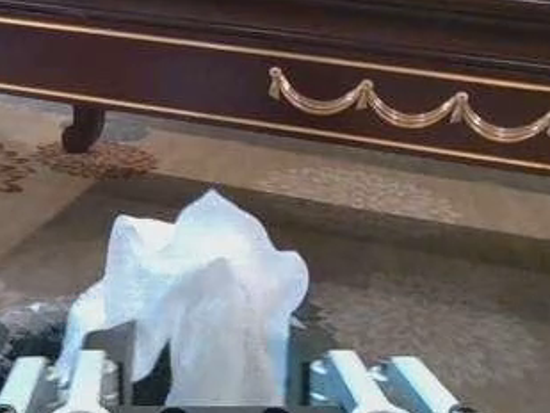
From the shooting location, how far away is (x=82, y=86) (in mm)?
921

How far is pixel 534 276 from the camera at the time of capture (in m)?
1.387

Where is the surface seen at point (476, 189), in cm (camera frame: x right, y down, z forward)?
(50.3, -4.5, 186.5)

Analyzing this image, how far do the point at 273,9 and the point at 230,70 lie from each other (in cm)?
9.3

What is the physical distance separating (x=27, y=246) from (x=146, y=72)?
45.8 centimetres

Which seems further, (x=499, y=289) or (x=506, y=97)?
(x=499, y=289)

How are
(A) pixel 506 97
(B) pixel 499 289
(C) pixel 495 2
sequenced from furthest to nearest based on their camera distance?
(B) pixel 499 289
(A) pixel 506 97
(C) pixel 495 2

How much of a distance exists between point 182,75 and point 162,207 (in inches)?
22.87

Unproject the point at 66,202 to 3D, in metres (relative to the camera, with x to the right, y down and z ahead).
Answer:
(-0.431, -0.009, 1.402)

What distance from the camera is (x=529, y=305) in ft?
4.149

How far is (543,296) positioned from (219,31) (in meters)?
0.786

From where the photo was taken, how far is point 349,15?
0.841 metres

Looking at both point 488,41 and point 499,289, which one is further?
point 499,289

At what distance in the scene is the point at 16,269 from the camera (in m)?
1.099

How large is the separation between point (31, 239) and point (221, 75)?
21.28 inches

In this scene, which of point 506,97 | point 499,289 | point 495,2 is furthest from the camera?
point 499,289

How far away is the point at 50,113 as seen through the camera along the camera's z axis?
201.0cm

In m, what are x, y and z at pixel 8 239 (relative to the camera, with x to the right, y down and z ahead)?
(-0.477, 0.059, 1.199)

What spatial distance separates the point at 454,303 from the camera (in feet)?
4.031

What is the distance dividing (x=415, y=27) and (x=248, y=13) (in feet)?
0.651

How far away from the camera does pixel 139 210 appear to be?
141.3 centimetres

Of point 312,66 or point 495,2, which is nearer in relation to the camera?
point 495,2

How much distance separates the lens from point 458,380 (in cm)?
100.3
